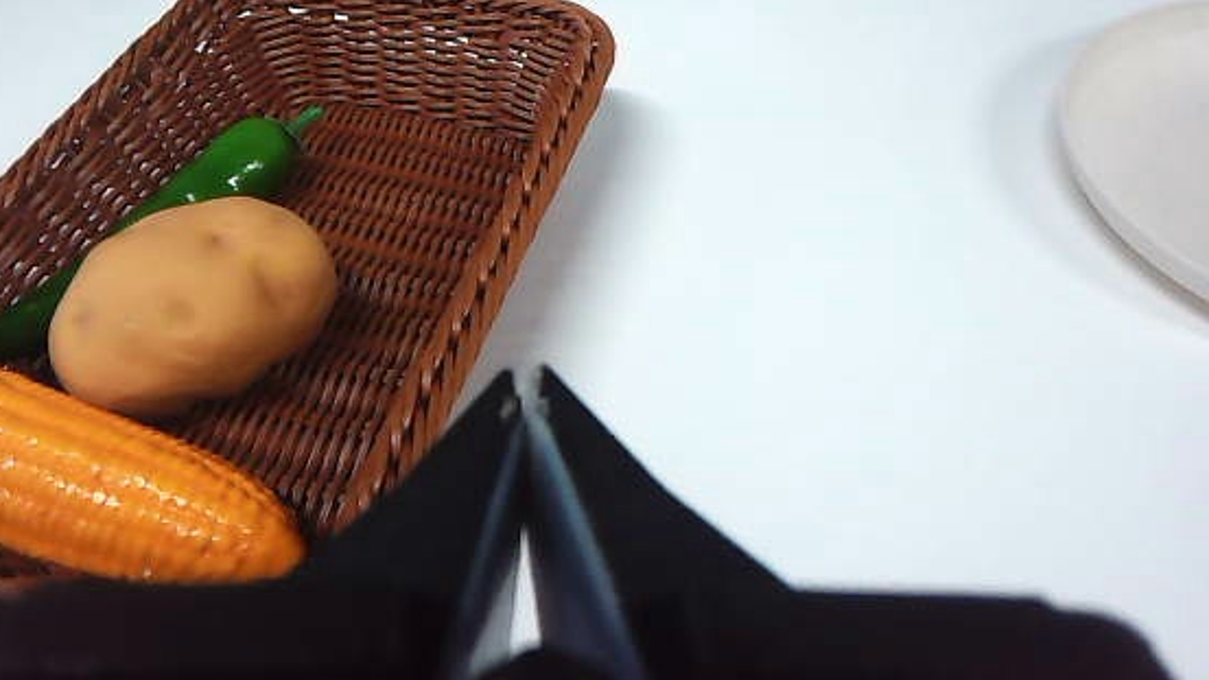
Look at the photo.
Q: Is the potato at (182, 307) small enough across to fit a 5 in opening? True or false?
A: True.
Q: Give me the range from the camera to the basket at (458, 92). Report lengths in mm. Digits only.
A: 430
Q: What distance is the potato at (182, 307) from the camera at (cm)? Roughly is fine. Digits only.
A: 30
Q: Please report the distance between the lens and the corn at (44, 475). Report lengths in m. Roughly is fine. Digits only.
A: 0.28
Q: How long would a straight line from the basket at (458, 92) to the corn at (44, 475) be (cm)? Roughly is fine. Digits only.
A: 22
